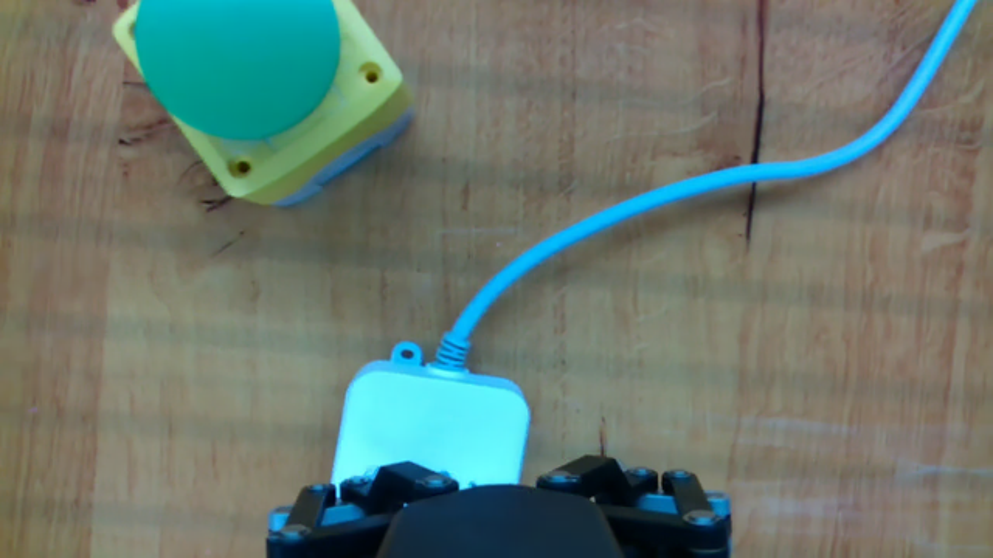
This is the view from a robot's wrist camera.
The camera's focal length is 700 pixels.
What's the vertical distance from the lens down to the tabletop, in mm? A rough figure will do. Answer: ~308 millimeters
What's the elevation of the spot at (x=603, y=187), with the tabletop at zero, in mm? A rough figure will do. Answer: ~0 millimeters
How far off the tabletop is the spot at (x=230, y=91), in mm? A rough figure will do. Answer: ~87 millimeters
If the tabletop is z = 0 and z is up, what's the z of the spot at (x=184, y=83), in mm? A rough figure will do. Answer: ~87 millimeters
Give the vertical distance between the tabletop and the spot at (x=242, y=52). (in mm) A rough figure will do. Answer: ~88 millimeters
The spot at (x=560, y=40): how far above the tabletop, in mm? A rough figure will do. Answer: ~0 millimeters
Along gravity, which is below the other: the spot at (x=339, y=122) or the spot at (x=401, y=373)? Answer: The spot at (x=401, y=373)
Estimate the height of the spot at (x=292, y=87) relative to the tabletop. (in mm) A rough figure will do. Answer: ~87 millimeters
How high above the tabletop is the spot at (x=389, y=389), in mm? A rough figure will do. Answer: ~27 millimeters
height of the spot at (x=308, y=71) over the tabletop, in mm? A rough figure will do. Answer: ~87 millimeters
